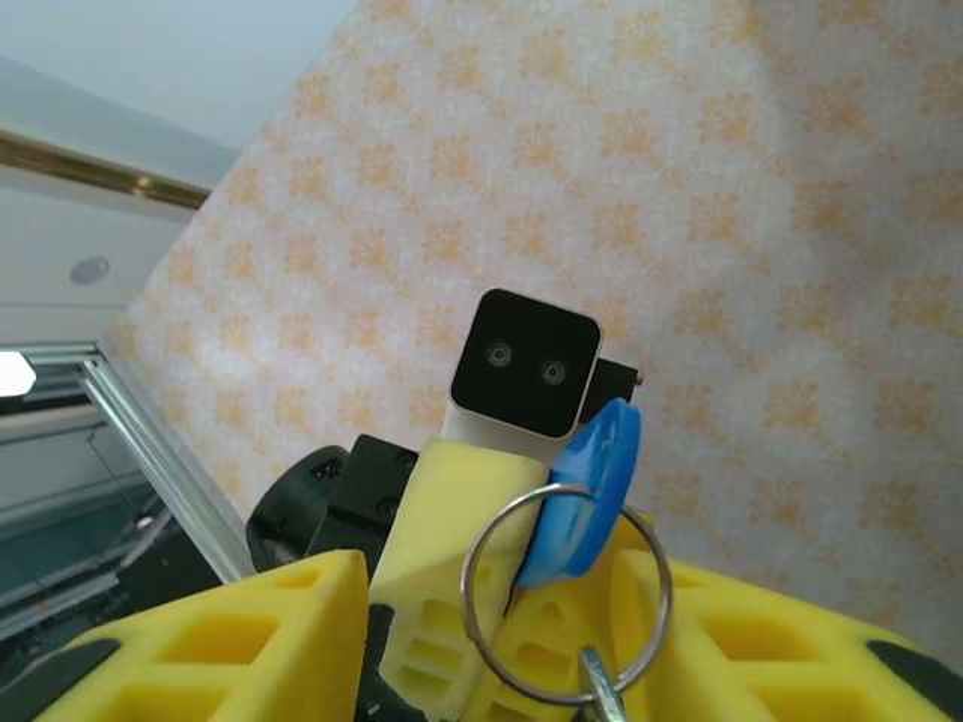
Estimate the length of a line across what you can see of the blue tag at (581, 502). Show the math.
Actual size ≈ 2.2 cm
Endpoints: (558, 579), (614, 401)
Size in the image = sqrt((614 - 558)^2 + (579 - 401)^2) = 187 px
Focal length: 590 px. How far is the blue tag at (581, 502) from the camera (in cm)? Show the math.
Depth = focal length * actual size / size in the image = 590 * 2.2 / 187 = 6.9 cm
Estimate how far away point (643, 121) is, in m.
0.59
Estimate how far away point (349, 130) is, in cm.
69.2
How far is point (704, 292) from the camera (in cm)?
58.1
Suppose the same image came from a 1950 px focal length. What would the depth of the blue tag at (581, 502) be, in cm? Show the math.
Depth = focal length * actual size / size in the image = 1950 * 2.2 / 187 = 22.9 cm
